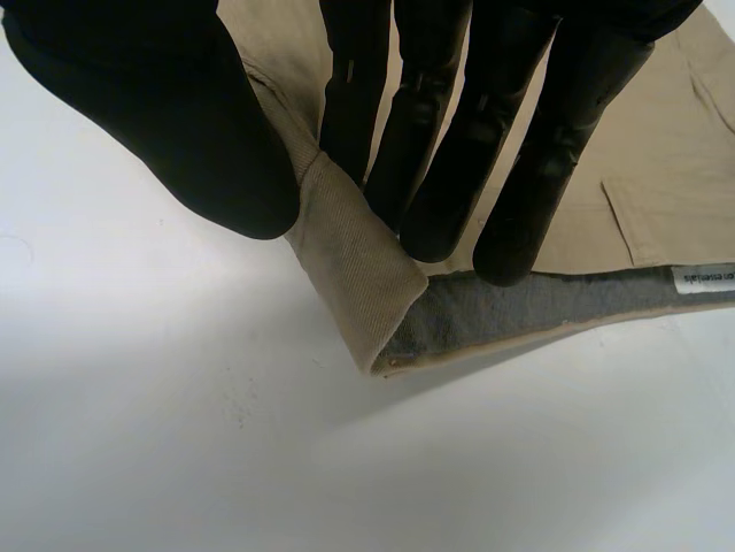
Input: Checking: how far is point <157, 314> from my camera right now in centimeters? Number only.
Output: 22.0
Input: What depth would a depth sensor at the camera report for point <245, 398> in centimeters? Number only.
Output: 21.4
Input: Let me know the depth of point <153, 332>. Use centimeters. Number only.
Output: 21.7
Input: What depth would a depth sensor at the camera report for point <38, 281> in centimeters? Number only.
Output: 21.8
